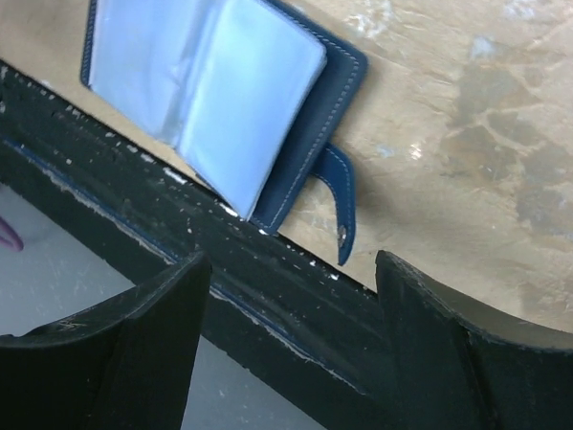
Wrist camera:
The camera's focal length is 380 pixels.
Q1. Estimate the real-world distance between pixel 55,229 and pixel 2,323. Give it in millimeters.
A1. 253 millimeters.

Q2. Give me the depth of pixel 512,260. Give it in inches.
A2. 6.2 inches.

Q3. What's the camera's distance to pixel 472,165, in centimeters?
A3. 15.2 centimeters.

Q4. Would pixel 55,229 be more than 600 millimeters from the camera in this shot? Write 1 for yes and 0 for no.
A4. 0

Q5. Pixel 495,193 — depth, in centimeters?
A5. 15.2 centimeters.

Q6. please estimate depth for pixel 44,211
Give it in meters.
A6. 0.319 meters.

